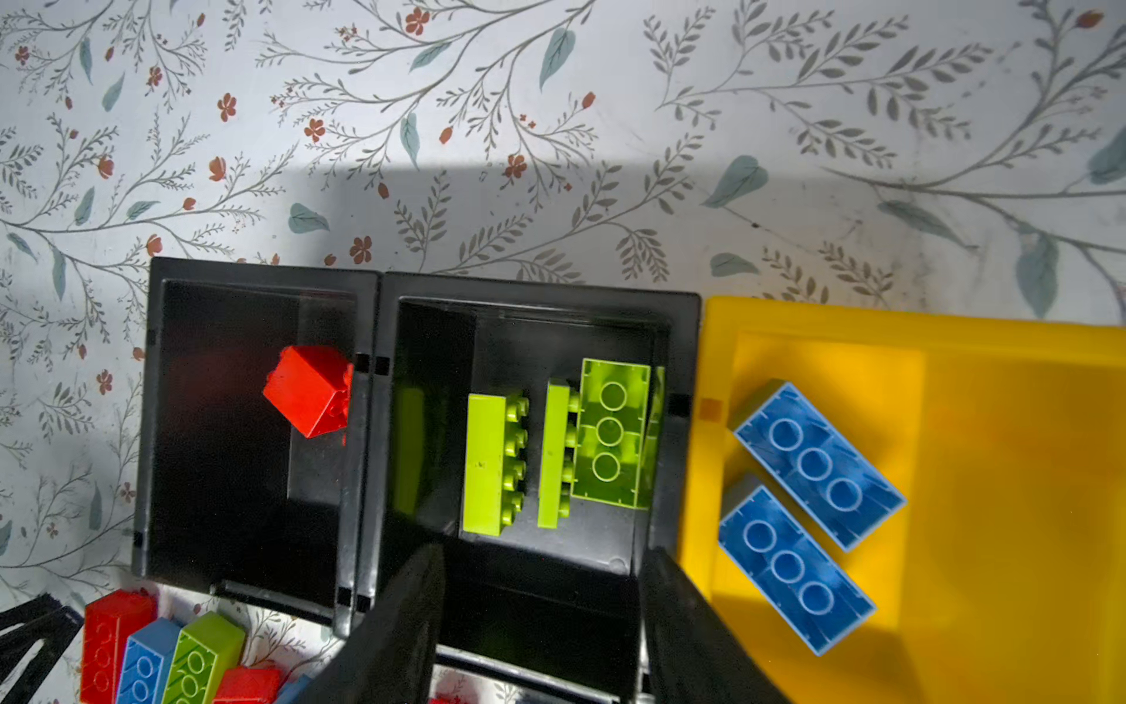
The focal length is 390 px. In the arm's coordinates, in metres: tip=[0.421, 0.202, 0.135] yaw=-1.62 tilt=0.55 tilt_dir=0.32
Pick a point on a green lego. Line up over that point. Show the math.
Green lego: pixel (490, 504)
Where the gripper would land: (592, 470)
Error right in the image ≈ -0.049 m
Error up in the image ≈ -0.017 m
Image right, in the arm's axes = (cos(yaw), sin(yaw)) = (cos(-1.62), sin(-1.62)) = (-0.049, -0.999)
Image up, in the arm's axes = (-sin(yaw), cos(yaw)) = (0.999, -0.049)
Move = error right × image right + error up × image up = -0.049 × (-0.049, -0.999) + (-0.017) × (0.999, -0.049) = (-0.015, 0.050) m
Target = tip + move = (0.421, 0.202) + (-0.015, 0.050) = (0.406, 0.252) m
Length of the move = √((-0.015)² + 0.050²) = 0.052 m
Already lined up (within 0.02 m)? 0.052 ≥ 0.02, so no
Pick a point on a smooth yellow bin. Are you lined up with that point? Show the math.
Smooth yellow bin: pixel (983, 409)
Where the gripper would land: (592, 470)
Error right in the image ≈ 0.150 m
Error up in the image ≈ 0.031 m
Image right, in the arm's axes = (cos(yaw), sin(yaw)) = (cos(-1.62), sin(-1.62)) = (-0.049, -0.999)
Image up, in the arm's axes = (-sin(yaw), cos(yaw)) = (0.999, -0.049)
Move = error right × image right + error up × image up = 0.150 × (-0.049, -0.999) + 0.031 × (0.999, -0.049) = (0.024, -0.151) m
Target = tip + move = (0.421, 0.202) + (0.024, -0.151) = (0.445, 0.051) m
Length of the move = √(0.024² + (-0.151)²) = 0.153 m
Lined up (within 0.02 m)? 0.153 ≥ 0.02, so no
